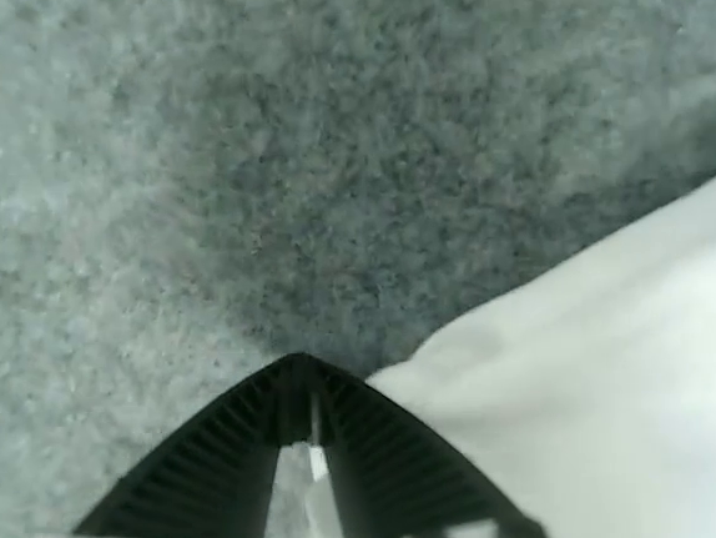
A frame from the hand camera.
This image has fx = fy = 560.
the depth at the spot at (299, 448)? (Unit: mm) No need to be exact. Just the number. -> 131
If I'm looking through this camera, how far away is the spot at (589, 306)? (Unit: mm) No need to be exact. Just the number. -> 116
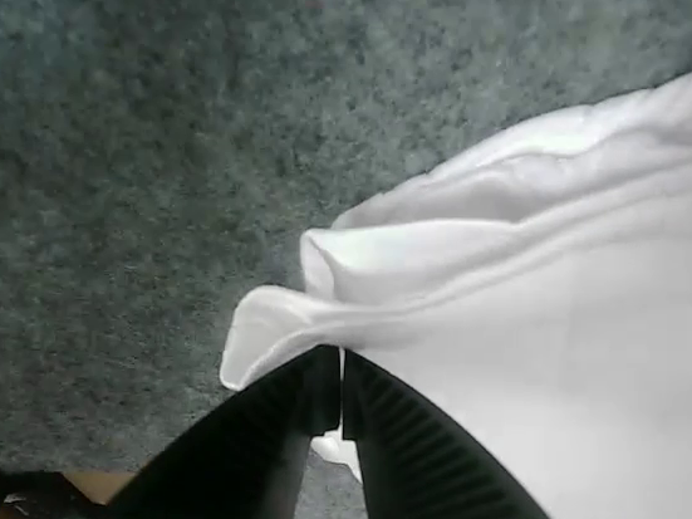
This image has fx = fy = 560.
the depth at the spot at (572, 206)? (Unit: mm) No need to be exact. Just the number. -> 125
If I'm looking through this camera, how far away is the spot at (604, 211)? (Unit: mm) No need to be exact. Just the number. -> 125
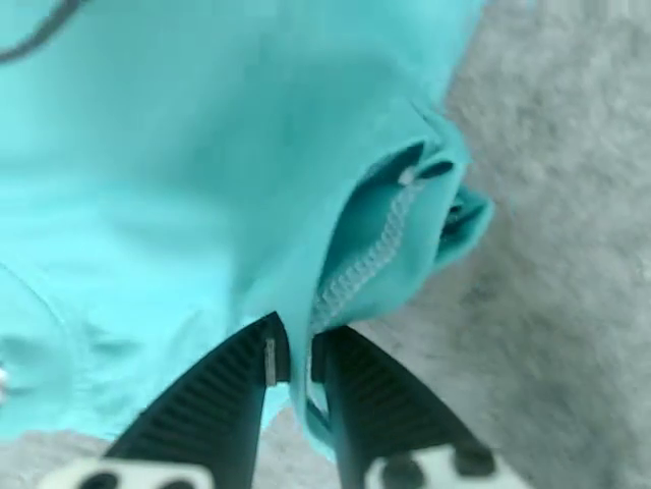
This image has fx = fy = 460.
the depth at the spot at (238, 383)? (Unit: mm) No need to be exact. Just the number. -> 101
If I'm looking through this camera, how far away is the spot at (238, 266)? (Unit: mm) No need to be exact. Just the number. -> 153
